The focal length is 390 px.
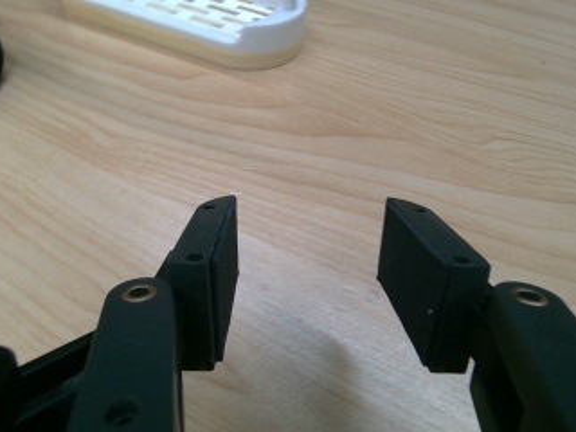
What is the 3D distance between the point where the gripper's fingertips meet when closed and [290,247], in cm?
3.4

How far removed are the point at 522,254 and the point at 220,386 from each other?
12.1 centimetres

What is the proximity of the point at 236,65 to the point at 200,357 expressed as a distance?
0.177 m

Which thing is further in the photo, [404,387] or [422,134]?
[422,134]

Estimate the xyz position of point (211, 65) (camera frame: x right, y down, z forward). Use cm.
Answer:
(-4.3, -8.4, 21.6)

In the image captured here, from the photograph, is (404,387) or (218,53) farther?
(218,53)

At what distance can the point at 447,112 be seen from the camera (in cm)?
20.5

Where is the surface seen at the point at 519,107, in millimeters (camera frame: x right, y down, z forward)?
(125, -59, 213)

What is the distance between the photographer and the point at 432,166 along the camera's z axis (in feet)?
0.585

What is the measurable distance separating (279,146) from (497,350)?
13.2 cm

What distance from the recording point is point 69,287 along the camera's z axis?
0.425 feet

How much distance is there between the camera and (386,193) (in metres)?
0.166

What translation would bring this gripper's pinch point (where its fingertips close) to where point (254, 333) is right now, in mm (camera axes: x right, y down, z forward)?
(-17, 31, 12)

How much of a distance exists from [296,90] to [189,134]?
0.063m

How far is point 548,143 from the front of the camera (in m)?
0.195

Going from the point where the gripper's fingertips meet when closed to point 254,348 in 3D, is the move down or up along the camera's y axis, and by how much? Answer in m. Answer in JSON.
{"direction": "down", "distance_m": 0.035}

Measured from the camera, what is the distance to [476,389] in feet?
0.234

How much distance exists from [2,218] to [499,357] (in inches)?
6.48

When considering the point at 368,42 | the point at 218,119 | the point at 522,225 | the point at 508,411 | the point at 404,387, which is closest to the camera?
the point at 508,411

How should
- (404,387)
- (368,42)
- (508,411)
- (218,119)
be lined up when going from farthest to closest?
1. (368,42)
2. (218,119)
3. (404,387)
4. (508,411)

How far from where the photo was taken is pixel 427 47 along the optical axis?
9.69 inches

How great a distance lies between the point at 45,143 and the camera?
0.559 ft

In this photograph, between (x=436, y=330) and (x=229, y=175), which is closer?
(x=436, y=330)

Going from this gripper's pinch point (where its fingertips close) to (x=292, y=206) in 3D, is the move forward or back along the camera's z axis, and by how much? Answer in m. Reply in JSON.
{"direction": "forward", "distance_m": 0.045}

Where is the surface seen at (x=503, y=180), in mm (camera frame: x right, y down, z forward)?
(96, -16, 176)

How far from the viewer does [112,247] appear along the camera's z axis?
5.52 inches

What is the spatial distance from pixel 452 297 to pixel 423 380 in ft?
0.194
